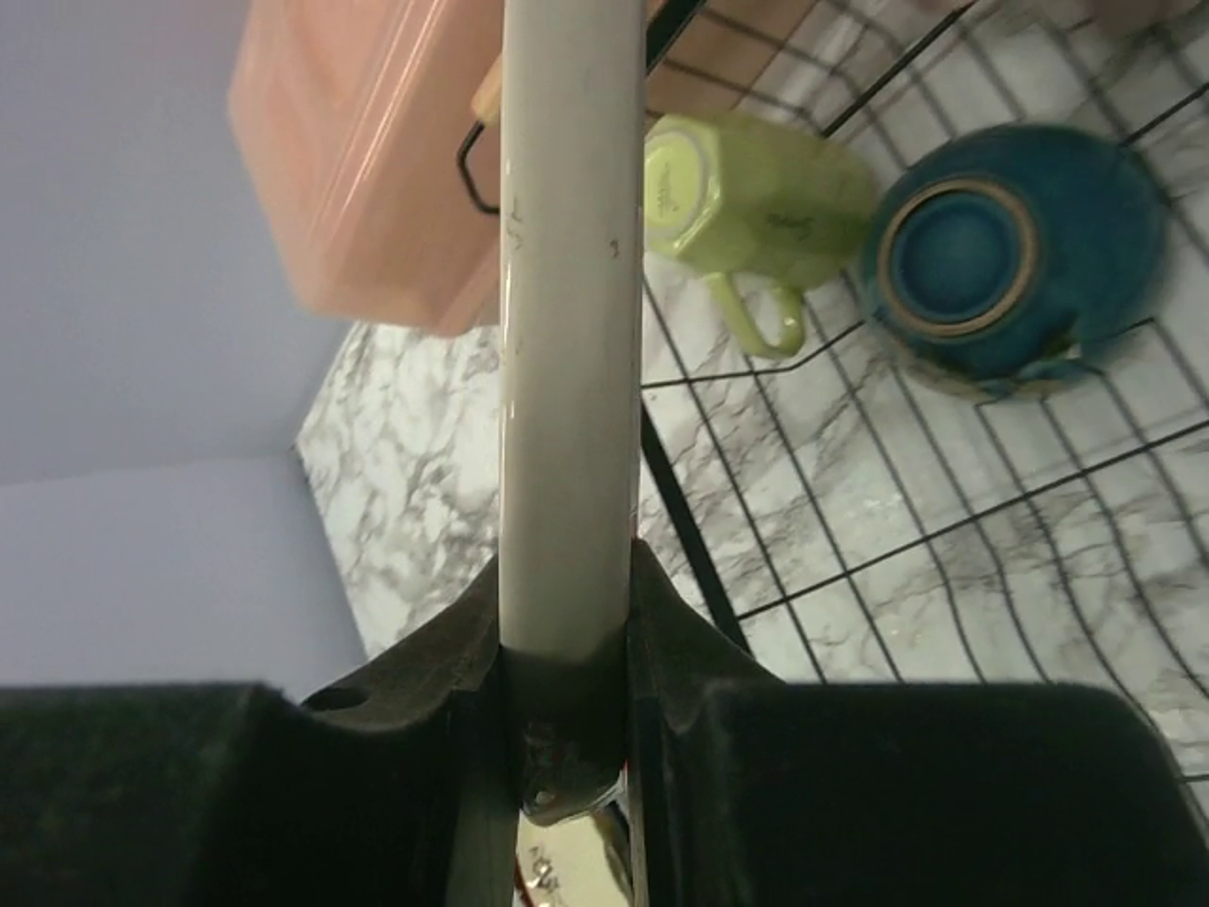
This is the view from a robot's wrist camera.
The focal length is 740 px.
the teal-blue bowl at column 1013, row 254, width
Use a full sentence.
The teal-blue bowl at column 1013, row 254 has a width of 4.4 inches.
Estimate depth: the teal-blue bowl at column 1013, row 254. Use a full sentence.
From the lens, the teal-blue bowl at column 1013, row 254 is about 10.8 inches away.
